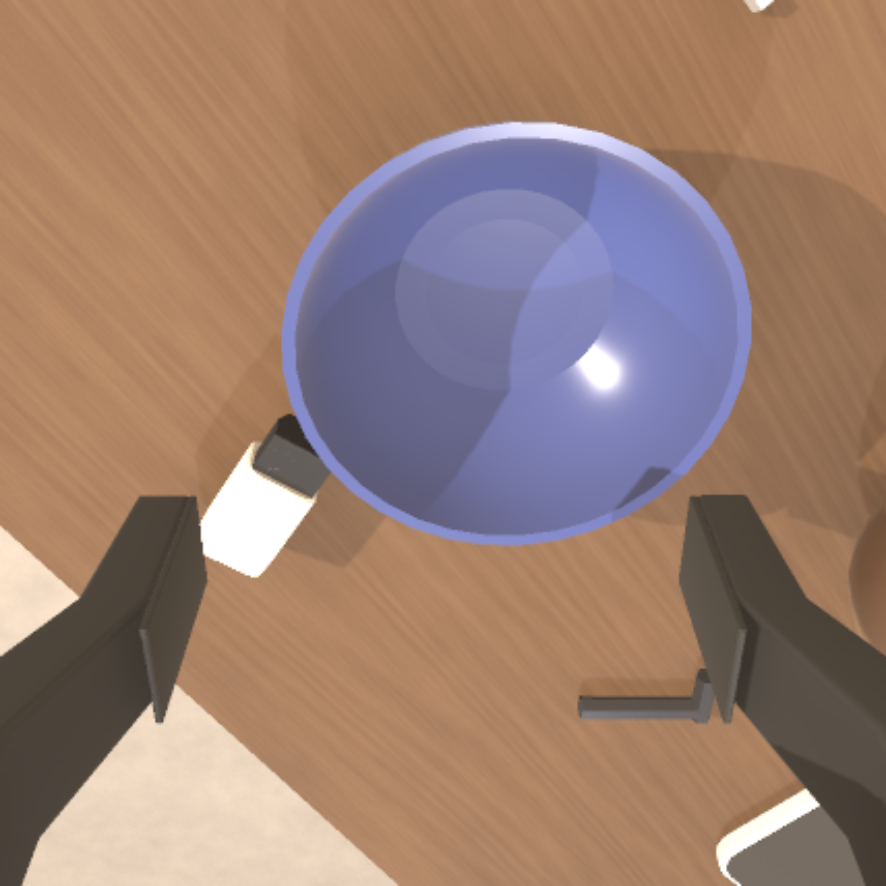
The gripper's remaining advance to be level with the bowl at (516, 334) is 4 inches.
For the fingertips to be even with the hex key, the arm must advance 4 inches.
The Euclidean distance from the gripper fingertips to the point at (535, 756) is 8 inches.
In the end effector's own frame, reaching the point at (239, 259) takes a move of 2 inches to the left, 0 inches up and 4 inches forward.
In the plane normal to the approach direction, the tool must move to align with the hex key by 3 inches to the right and 5 inches down.
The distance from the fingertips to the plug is 4 inches.
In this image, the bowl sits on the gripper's right.
